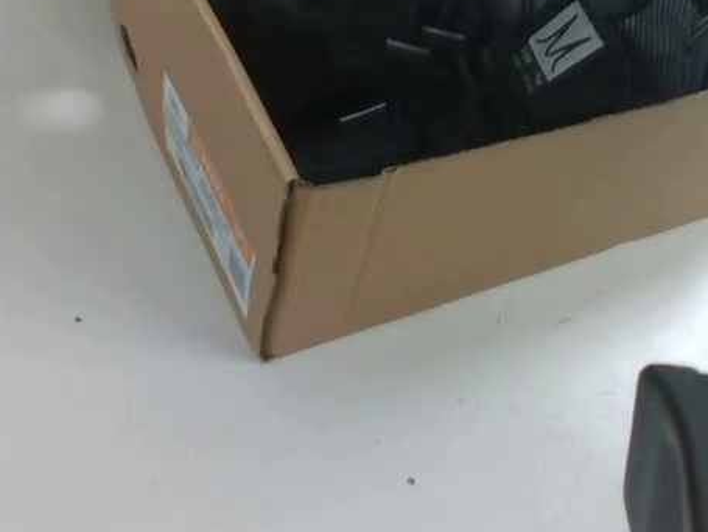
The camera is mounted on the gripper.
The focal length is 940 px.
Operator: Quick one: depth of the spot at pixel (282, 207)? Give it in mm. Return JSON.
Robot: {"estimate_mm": 329}
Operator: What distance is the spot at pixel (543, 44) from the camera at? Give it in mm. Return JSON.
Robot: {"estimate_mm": 420}
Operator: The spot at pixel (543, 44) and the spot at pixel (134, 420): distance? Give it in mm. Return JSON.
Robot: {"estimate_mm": 242}
